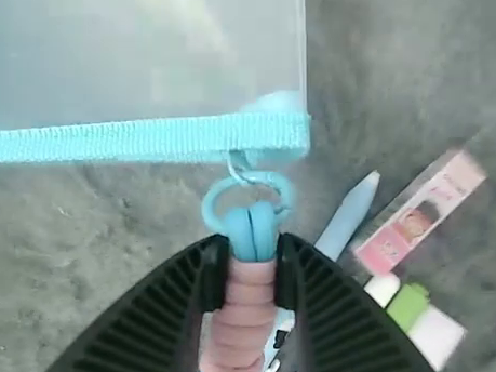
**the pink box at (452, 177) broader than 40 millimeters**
No

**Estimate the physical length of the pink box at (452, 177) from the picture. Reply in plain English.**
Probably 63 millimeters.

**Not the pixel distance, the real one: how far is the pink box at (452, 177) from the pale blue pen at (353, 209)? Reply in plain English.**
I'd say 42 millimeters.

